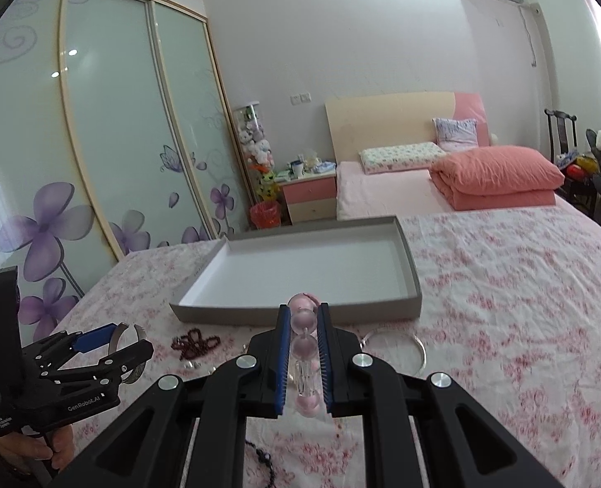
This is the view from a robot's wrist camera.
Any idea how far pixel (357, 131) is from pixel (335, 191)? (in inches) 22.8 in
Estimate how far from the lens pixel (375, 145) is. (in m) 2.028 m
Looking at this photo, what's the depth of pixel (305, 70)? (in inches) 73.3 in
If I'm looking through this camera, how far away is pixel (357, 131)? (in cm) 200.2 cm
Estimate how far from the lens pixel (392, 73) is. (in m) 1.747 m
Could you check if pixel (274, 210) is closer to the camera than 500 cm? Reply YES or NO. YES
